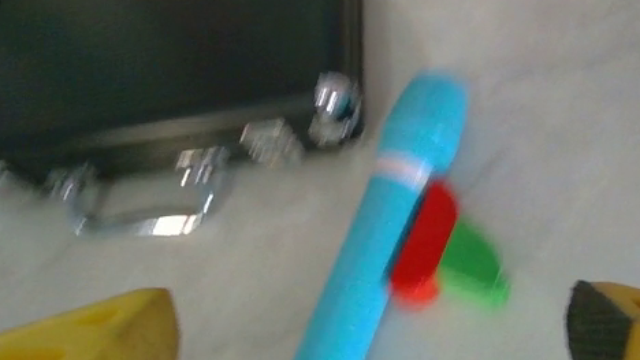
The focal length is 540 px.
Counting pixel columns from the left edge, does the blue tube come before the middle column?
no

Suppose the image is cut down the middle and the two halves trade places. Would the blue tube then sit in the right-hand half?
no

